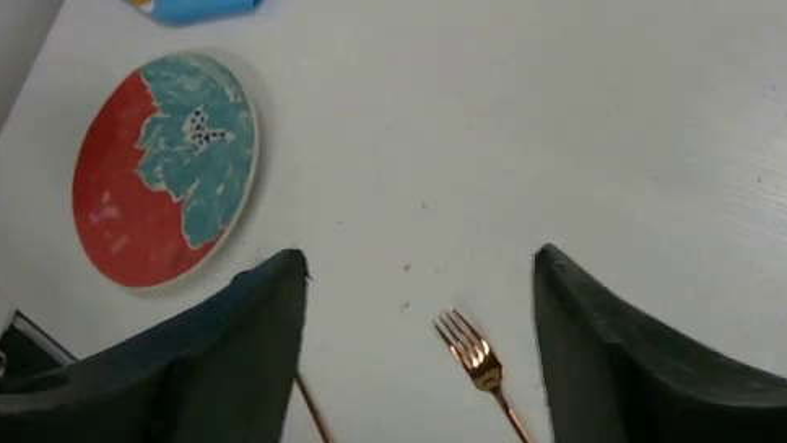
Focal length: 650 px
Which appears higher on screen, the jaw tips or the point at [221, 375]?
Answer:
In the photo, the jaw tips appear higher than the point at [221, 375].
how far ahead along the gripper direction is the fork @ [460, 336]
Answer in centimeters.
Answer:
11.6 centimeters from the fingertips.
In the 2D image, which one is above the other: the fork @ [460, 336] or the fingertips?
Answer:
The fingertips appear above the fork @ [460, 336] in the 2D image.
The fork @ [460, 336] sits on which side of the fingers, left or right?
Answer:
Going by the photo, right.
